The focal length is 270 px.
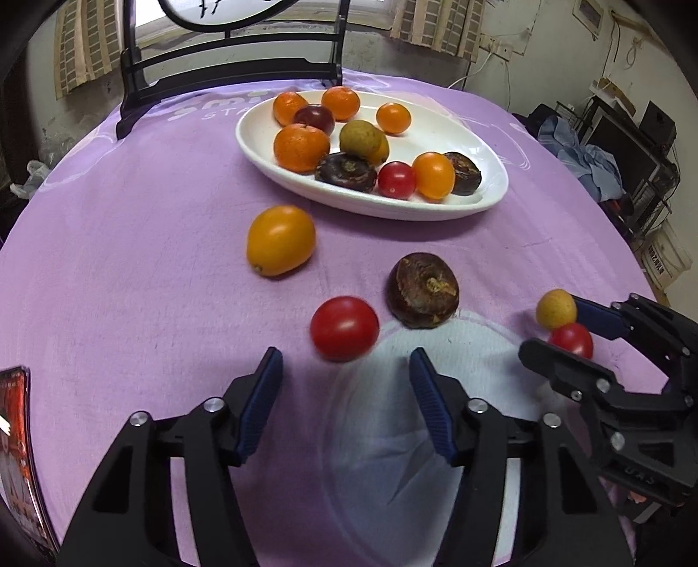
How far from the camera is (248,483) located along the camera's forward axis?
0.09 metres

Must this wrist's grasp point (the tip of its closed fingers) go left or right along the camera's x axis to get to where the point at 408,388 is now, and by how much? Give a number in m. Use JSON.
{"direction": "right", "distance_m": 0.032}

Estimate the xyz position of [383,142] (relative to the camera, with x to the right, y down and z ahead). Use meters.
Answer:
(0.030, -0.112, 0.184)

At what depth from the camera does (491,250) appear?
188 mm

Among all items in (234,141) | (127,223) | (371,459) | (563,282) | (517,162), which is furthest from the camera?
(517,162)

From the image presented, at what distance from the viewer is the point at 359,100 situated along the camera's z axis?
0.854ft

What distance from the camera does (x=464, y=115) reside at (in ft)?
1.17

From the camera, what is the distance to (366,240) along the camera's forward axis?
173 millimetres

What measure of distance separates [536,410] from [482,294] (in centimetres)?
8.6

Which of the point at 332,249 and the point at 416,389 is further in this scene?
the point at 332,249

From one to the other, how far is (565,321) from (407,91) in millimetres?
449

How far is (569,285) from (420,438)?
201 mm

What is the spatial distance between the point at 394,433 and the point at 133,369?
0.452ft

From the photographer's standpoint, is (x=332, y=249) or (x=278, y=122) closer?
(x=332, y=249)

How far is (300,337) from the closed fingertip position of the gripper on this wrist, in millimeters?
24

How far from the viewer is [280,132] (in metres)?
0.18

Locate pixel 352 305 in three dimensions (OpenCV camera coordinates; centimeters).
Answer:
(0.3, 0.8, 11.9)

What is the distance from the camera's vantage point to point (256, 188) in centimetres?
19.0

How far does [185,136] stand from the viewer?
23.0cm

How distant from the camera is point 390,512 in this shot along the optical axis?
88 mm

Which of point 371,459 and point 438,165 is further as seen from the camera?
point 438,165

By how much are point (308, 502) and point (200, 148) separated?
29.9cm

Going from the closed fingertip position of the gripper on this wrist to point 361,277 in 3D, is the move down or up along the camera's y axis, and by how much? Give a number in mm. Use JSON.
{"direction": "up", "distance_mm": 41}

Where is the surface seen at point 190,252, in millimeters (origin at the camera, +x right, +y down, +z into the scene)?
(-98, -23, 150)

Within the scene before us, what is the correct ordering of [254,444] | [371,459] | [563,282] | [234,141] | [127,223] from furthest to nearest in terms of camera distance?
1. [234,141]
2. [563,282]
3. [127,223]
4. [371,459]
5. [254,444]

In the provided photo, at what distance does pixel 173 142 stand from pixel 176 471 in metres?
0.31

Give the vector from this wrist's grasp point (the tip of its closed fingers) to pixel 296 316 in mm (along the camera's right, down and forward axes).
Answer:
(-25, -20, 7)
